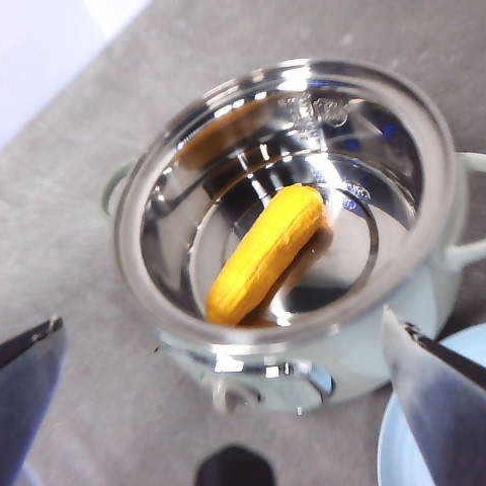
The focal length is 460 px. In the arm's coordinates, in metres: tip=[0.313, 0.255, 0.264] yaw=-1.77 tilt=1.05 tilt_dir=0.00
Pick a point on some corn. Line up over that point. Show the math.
Corn: pixel (264, 252)
Where the gripper would land: (342, 482)
Offset right in the image ~ -0.024 m
Offset up in the image ~ 0.139 m
Image right, in the arm's axes = (cos(yaw), sin(yaw)) = (cos(-1.77), sin(-1.77)) = (-0.198, -0.980)
Image up, in the arm's axes = (-sin(yaw), cos(yaw)) = (0.980, -0.198)
Move = offset right * image right + offset up * image up = -0.024 * (-0.198, -0.980) + 0.139 * (0.980, -0.198) = (0.141, -0.004) m
Goal = tip + move = (0.313, 0.255) + (0.141, -0.004) = (0.454, 0.251) m
Length of the move = sqrt(0.141**2 + (-0.004)**2) = 0.141 m
Already lined up (within 0.02 m)? 0.141 >= 0.02, so no
